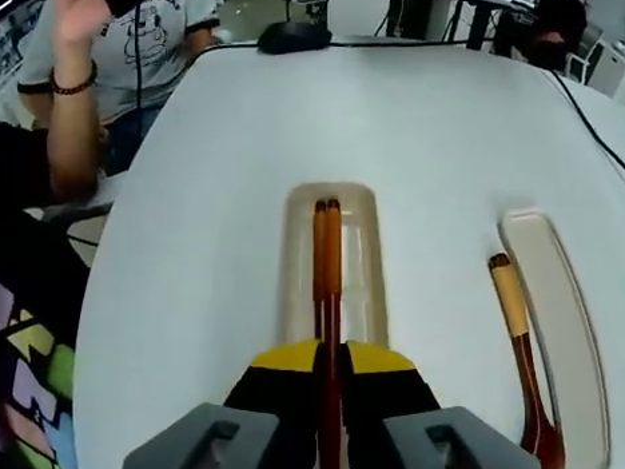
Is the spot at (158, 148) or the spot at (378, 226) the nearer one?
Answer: The spot at (378, 226)
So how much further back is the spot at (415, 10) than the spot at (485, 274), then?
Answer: ~138.5 cm
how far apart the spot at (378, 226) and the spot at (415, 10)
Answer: ~229.8 cm
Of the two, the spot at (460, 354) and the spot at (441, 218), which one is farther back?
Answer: The spot at (441, 218)
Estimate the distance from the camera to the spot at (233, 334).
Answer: ~14.3 cm
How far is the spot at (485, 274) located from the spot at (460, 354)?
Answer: ~5.4 cm
